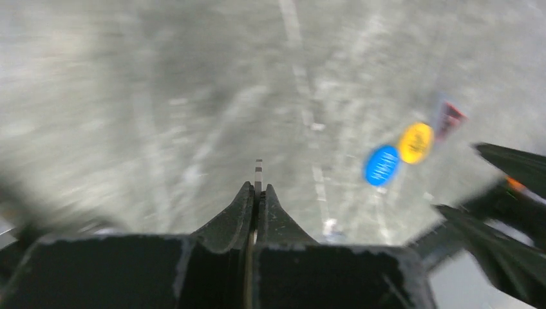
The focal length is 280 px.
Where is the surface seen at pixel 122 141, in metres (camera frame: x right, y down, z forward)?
(-0.103, -0.010, 0.190)

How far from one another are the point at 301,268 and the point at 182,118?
18.8 cm

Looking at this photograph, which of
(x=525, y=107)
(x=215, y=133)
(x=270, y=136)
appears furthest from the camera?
(x=525, y=107)

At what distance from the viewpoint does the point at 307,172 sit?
0.28 metres

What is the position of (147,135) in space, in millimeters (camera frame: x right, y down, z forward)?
(-88, -15, 195)

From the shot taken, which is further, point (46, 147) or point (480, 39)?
point (480, 39)

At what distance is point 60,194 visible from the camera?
0.609 feet

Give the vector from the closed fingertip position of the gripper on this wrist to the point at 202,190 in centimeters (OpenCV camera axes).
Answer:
(-5.2, 1.1, 8.3)

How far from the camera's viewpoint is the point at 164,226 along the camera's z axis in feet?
0.76

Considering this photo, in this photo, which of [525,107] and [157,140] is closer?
[157,140]

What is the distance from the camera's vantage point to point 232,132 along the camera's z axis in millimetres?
224

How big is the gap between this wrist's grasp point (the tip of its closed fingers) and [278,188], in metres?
0.12

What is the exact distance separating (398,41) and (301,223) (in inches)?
8.11

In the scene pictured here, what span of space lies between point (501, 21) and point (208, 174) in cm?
37.2

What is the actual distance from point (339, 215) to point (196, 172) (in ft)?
0.60

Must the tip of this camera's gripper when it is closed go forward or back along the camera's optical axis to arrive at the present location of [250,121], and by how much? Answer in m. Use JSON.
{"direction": "forward", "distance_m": 0.078}

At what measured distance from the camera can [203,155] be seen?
221 millimetres

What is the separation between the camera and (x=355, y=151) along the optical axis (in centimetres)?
29.6

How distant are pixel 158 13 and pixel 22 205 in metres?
0.15

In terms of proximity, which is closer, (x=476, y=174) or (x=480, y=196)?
(x=476, y=174)

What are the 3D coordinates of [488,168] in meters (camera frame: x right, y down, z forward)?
(0.355, 0.021, 0.452)

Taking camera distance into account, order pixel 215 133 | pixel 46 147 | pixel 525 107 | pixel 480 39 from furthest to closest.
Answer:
1. pixel 525 107
2. pixel 480 39
3. pixel 215 133
4. pixel 46 147

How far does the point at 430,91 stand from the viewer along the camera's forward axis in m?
0.31

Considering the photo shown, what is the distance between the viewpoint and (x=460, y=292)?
540 mm

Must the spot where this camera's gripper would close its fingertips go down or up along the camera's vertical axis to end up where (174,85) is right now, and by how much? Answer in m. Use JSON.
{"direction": "up", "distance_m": 0.066}

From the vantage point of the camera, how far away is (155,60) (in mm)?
180

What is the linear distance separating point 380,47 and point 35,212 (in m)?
0.30
